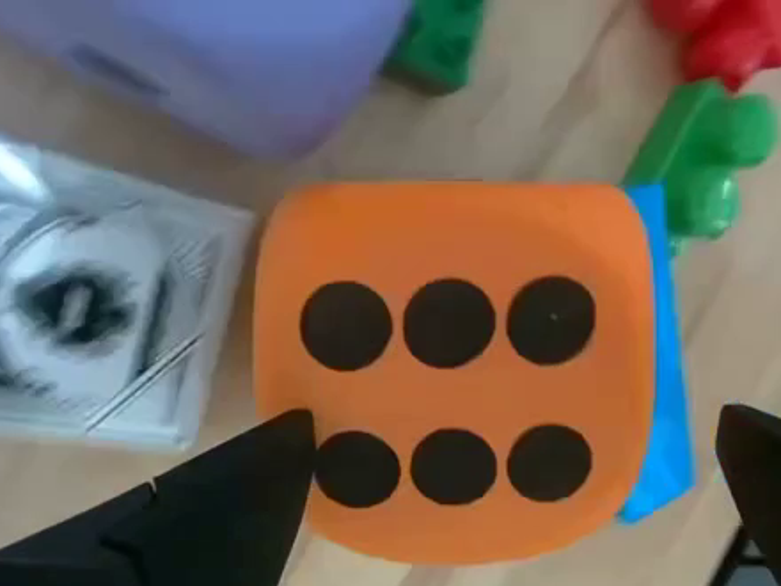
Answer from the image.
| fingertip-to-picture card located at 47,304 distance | 0.111 m |
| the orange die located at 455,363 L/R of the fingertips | Left |
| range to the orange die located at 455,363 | 0.108 m |
